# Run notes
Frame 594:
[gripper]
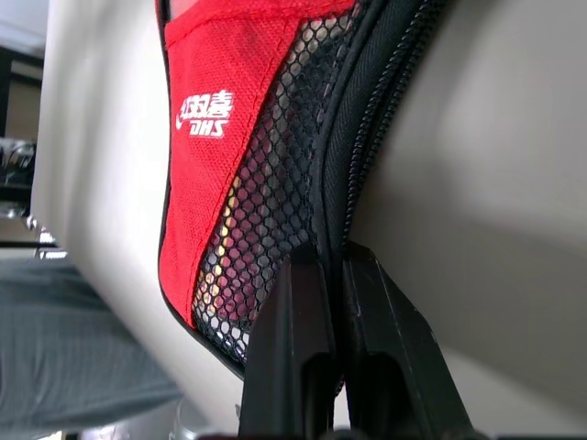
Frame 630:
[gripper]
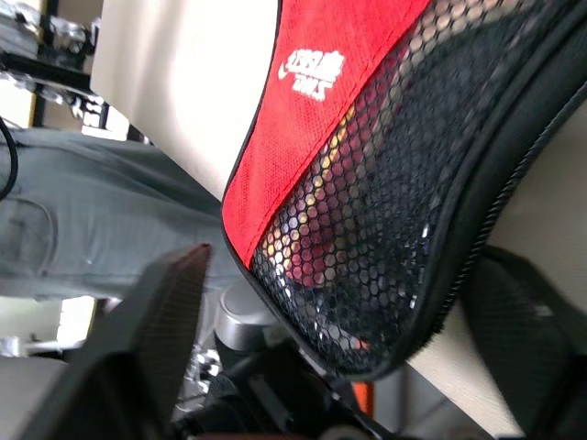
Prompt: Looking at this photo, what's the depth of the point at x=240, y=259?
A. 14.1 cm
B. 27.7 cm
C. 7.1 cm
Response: A

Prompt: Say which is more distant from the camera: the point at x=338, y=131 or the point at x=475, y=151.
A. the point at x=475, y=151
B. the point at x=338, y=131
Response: B

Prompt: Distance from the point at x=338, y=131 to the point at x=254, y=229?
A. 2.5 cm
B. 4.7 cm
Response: B

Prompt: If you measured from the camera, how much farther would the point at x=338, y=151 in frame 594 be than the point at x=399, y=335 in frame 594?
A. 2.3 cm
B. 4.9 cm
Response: A

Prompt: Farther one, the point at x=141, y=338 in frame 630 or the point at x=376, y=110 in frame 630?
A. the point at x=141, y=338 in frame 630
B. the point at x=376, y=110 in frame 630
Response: B

